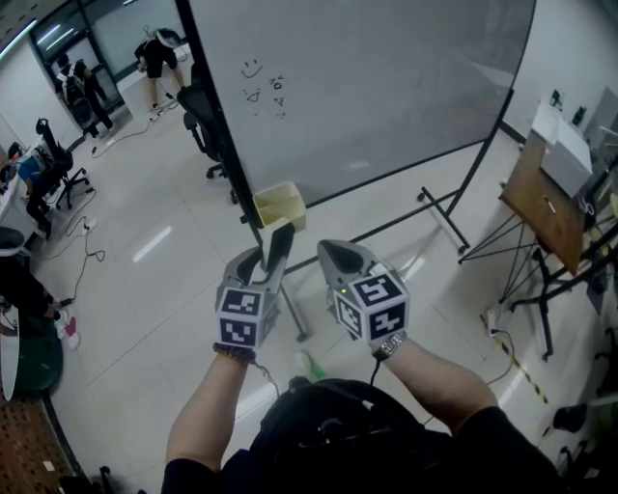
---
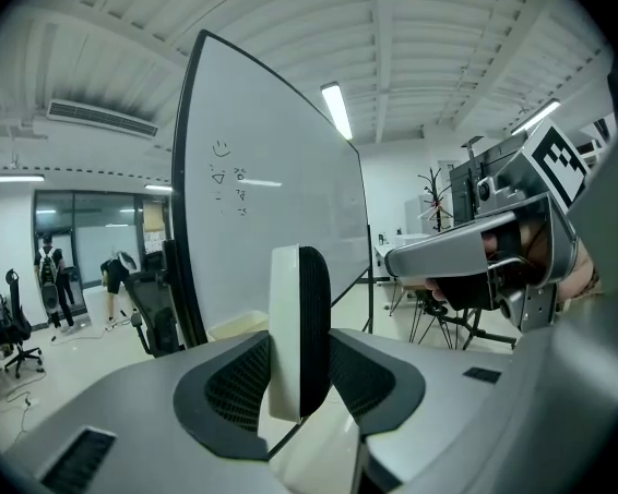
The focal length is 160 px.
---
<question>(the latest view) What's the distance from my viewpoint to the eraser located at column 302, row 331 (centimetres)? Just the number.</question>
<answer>10.0</answer>
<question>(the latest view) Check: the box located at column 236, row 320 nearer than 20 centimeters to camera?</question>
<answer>No.</answer>
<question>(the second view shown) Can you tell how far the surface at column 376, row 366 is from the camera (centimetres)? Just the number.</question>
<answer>6.4</answer>
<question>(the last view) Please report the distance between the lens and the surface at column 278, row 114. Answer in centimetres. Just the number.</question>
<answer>42.1</answer>
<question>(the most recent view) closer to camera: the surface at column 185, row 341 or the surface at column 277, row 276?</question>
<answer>surface at column 277, row 276</answer>
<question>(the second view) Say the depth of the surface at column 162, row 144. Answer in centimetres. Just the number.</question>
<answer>193.6</answer>
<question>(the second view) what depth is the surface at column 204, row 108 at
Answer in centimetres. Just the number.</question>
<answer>23.7</answer>
